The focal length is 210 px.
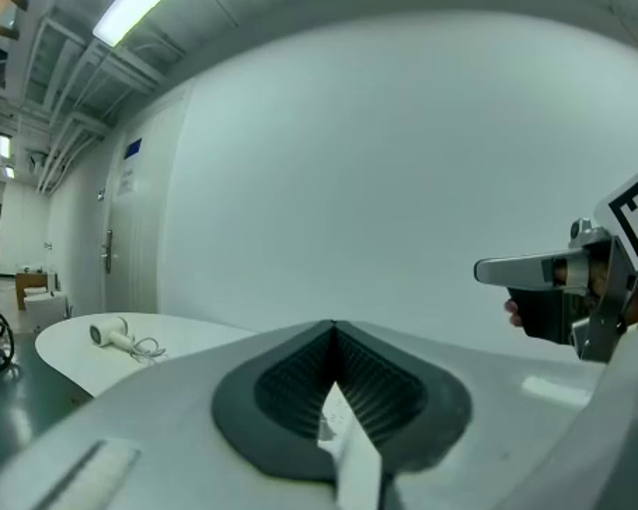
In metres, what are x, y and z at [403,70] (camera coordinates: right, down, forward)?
(0.303, -0.654, 0.549)

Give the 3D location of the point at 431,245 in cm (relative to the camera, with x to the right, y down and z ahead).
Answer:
(32.4, -1.8, 57.1)

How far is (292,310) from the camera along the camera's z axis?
2.393 ft

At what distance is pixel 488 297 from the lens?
0.517 meters

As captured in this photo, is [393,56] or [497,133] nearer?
[497,133]

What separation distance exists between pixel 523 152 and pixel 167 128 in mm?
1737

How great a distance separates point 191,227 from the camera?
89.5cm

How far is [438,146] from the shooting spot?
540mm

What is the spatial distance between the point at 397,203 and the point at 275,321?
57.2 cm

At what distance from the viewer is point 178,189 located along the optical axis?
0.931 meters

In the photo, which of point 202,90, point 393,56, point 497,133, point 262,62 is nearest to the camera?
point 497,133

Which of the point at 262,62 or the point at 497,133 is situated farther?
the point at 262,62

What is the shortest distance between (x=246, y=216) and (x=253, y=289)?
0.275 metres

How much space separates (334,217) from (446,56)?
0.748 metres

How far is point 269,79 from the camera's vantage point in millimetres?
741

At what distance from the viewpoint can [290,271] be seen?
0.726 m

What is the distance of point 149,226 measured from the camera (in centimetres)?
102.8

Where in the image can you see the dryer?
(115, 339)
